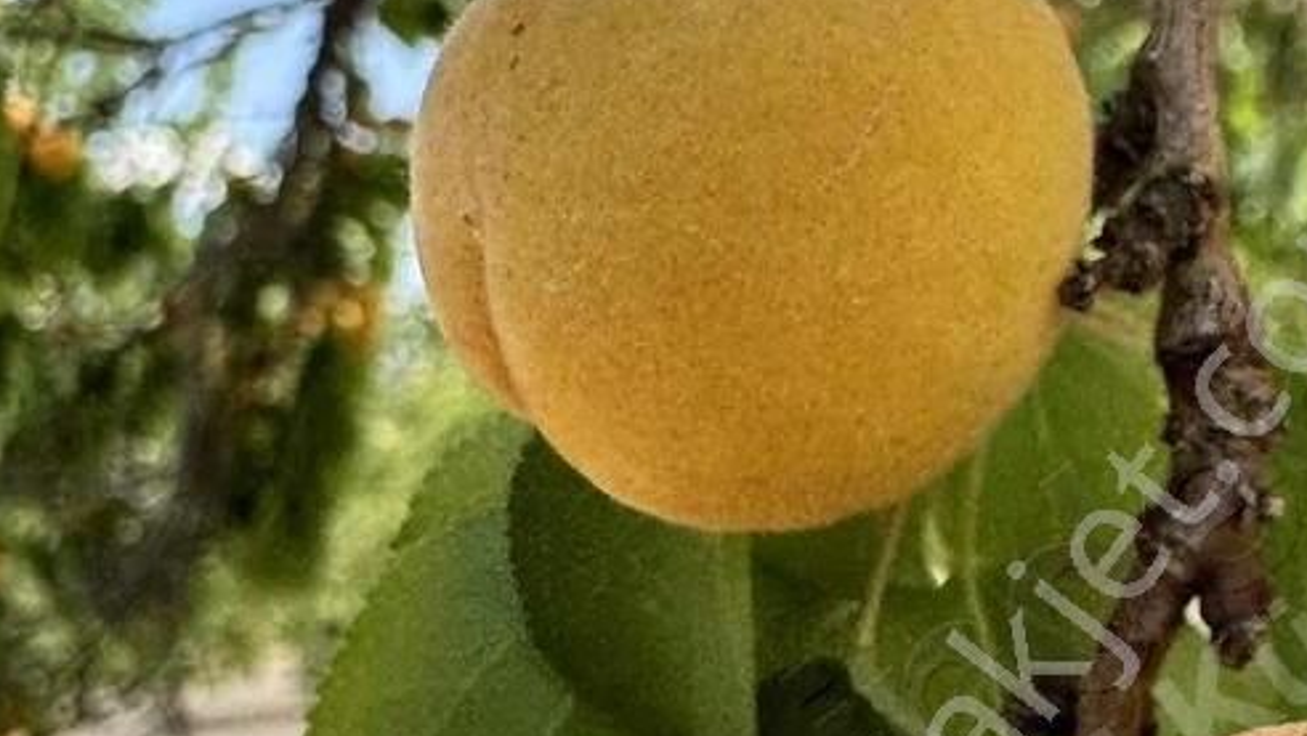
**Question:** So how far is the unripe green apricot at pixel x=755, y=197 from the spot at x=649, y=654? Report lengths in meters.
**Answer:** 0.036 m

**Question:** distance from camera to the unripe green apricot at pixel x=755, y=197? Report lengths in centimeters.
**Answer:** 24.6 cm

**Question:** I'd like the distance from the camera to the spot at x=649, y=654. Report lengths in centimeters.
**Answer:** 26.9 cm

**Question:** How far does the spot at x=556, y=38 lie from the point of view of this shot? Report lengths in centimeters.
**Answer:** 25.2 cm

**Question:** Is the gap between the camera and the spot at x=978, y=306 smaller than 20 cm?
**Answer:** No

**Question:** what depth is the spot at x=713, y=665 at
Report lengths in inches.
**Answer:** 10.4 in

